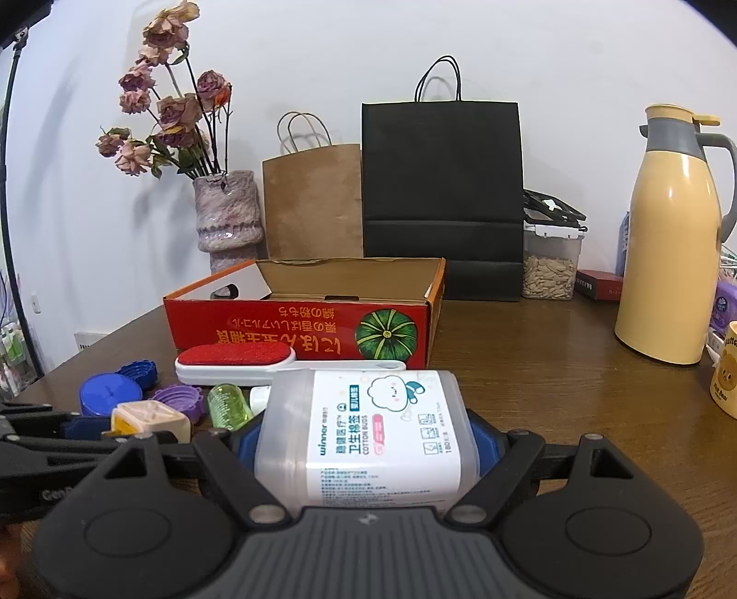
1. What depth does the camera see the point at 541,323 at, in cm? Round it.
43 cm
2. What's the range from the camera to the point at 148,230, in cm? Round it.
74 cm
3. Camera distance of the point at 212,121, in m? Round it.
0.47 m
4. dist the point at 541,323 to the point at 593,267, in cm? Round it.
29 cm
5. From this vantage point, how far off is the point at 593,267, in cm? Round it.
58 cm
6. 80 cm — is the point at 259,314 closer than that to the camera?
yes
